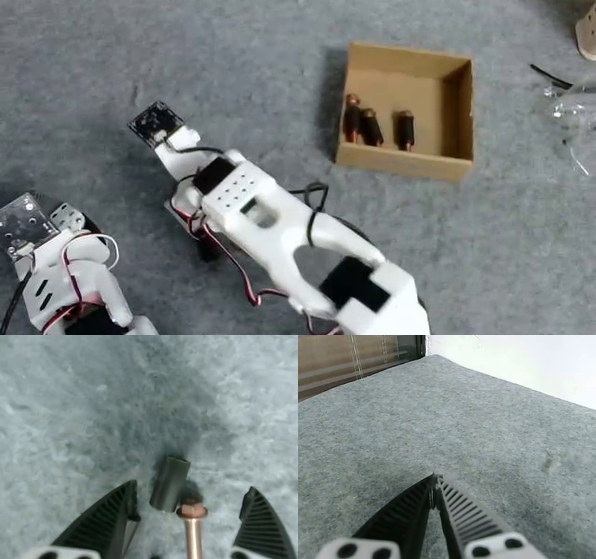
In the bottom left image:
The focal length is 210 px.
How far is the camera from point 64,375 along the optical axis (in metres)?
0.143

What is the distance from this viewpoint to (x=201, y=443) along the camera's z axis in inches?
5.67

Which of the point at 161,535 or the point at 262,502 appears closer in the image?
the point at 262,502

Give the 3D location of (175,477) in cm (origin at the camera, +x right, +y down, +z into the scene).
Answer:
(1.3, 1.9, 13.5)

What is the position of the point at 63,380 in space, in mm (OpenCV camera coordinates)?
(-62, -45, 143)

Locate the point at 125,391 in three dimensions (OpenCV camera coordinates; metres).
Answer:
(-0.020, -0.038, 0.143)

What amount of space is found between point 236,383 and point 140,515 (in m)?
0.111

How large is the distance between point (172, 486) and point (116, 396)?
0.234 feet

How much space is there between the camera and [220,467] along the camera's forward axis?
14.5 centimetres

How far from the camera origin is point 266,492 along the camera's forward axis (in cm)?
14.5

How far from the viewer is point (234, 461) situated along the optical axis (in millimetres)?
144

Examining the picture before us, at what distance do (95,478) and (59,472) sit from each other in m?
0.025

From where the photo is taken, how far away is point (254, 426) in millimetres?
143

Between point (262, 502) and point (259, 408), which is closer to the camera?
point (262, 502)

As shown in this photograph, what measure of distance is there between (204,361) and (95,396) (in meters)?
0.077

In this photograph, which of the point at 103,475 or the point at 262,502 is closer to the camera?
the point at 262,502

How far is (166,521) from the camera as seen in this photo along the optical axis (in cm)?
14.7

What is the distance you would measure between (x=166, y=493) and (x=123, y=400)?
2.70 inches

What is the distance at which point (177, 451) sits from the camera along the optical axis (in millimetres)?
144

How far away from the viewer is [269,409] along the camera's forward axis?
143mm

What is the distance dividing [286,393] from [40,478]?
178 millimetres
